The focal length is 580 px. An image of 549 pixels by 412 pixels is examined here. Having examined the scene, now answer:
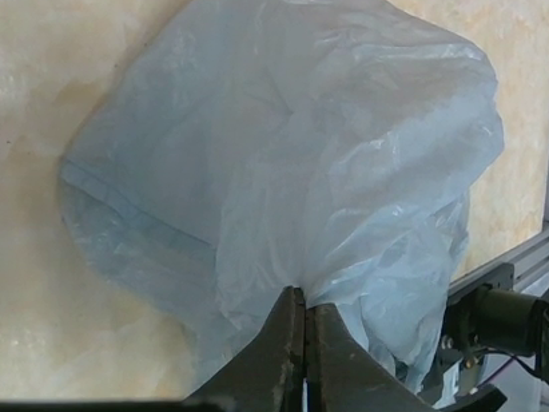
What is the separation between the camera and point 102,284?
262mm

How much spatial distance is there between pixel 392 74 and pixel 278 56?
45mm

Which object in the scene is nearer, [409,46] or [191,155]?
[409,46]

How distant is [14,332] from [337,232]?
5.95 inches

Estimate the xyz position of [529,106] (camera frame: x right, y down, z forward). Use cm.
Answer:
(29.8, -11.6, 65.9)

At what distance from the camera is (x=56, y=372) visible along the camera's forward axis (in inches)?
9.87

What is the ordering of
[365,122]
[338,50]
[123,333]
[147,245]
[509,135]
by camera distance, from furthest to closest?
[509,135]
[123,333]
[147,245]
[338,50]
[365,122]

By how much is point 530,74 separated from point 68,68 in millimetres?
565

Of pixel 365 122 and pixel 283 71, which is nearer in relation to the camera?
pixel 365 122

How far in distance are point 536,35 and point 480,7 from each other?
165mm

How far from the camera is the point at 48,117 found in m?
0.234

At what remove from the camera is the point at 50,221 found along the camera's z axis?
0.240 m

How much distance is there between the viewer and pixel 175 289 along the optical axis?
9.86 inches

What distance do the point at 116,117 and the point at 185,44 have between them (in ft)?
0.140

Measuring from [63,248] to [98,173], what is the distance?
0.034 m

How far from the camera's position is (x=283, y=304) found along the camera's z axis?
5.09 inches

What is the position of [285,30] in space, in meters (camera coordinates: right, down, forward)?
(0.005, -0.067, 0.224)

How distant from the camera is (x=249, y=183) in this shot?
178 millimetres

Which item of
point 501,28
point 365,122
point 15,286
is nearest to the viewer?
point 365,122

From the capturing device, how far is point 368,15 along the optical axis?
22.4 cm

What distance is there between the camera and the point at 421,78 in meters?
0.196

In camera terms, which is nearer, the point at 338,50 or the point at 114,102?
the point at 338,50

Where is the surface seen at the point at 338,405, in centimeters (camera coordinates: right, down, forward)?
(0.9, 2.6, 7.5)
